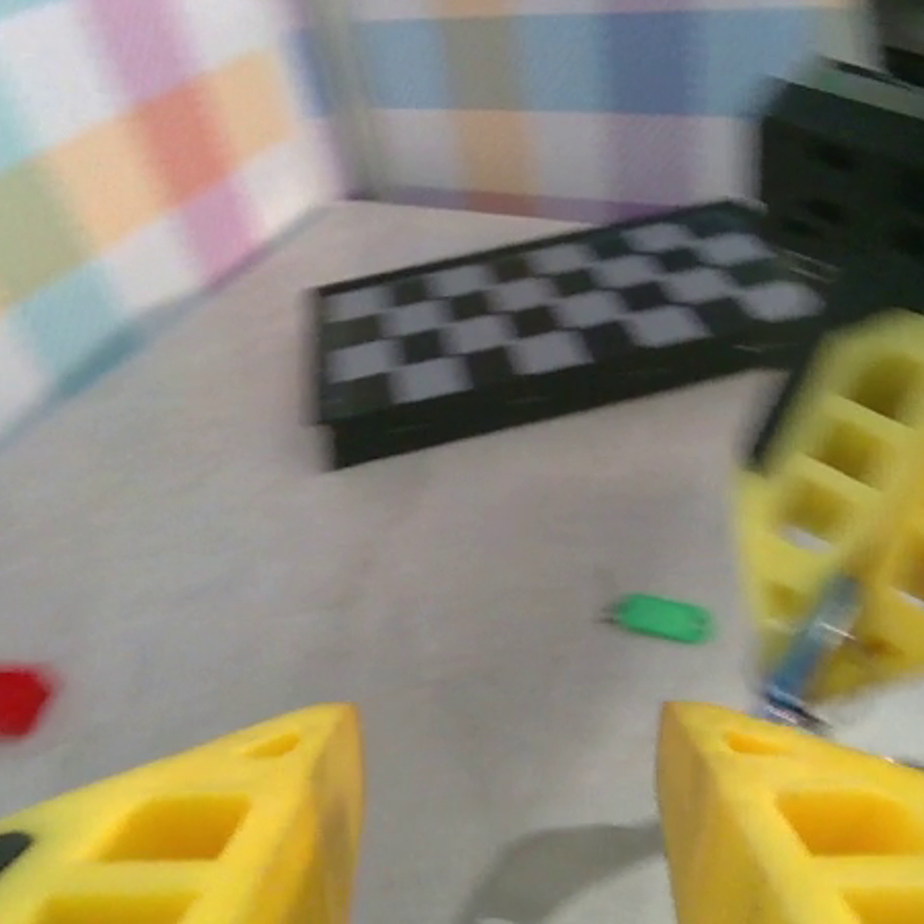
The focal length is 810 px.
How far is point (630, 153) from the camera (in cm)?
77.9
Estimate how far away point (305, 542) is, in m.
0.48
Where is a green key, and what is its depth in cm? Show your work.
Pixel: (645, 614)
Edges: (610, 607), (713, 627)
Span in pixels = √((713 - 610)² + (627 - 607)²) = 105 px
Real span ≈ 5.1 cm
Depth = focal length · real span / span in pixels = 810 · 5.1 / 105 = 39.3 cm
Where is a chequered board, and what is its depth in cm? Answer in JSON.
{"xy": [682, 278], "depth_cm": 57.8}
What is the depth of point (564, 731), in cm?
36.7
